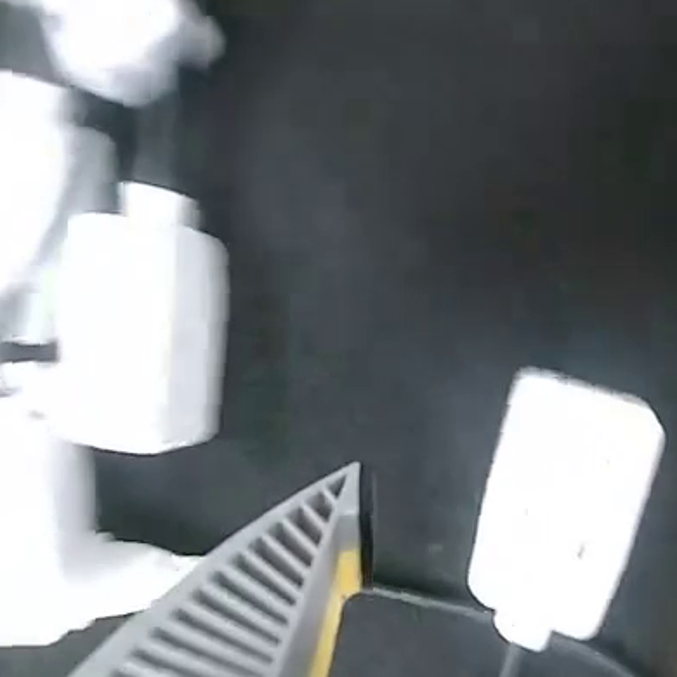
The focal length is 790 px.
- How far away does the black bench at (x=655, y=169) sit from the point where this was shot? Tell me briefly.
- 17.0 cm, roughly.
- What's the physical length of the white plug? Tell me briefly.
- Probably 6.3 cm.
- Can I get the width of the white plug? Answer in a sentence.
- I'd say 3.5 cm.
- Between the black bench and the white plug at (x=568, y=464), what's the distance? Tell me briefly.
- ~6.7 cm
